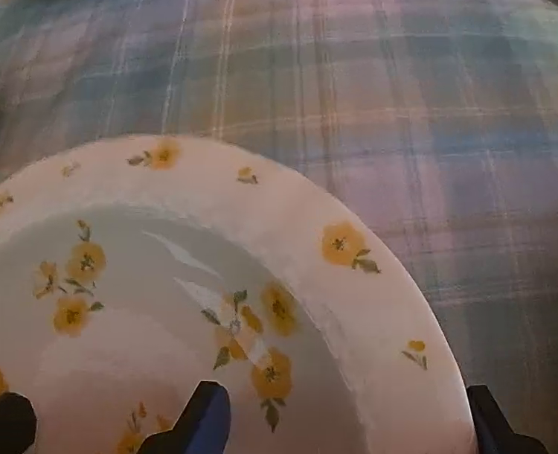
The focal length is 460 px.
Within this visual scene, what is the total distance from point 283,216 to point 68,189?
2.53 inches

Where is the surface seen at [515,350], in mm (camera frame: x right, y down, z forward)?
(79, 40, 135)

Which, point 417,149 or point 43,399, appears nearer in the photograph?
point 43,399

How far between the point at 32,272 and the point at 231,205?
6.8 cm

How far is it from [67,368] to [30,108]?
0.15 meters

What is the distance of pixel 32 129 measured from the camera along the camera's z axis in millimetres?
210

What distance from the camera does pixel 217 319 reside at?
0.12m

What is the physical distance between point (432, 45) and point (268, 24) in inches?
3.14

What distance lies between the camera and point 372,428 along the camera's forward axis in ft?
0.29

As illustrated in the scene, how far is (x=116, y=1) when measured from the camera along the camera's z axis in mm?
245

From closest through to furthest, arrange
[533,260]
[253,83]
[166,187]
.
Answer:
1. [166,187]
2. [533,260]
3. [253,83]

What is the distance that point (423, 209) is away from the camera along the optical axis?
16.1 cm

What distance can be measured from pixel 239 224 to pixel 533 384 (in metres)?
0.11

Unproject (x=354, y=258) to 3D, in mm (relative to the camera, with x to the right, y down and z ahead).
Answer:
(17, 7, 103)

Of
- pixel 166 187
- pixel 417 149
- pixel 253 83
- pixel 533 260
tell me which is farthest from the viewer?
pixel 253 83

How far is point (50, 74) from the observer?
0.23 metres

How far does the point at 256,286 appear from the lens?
10.9cm

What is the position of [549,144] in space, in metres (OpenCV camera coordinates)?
(0.110, -0.037, 0.165)

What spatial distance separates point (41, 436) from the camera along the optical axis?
0.13m

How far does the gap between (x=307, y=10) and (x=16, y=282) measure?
0.588 ft

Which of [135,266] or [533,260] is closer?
[135,266]

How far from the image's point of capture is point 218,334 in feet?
0.40

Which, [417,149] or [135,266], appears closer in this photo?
[135,266]
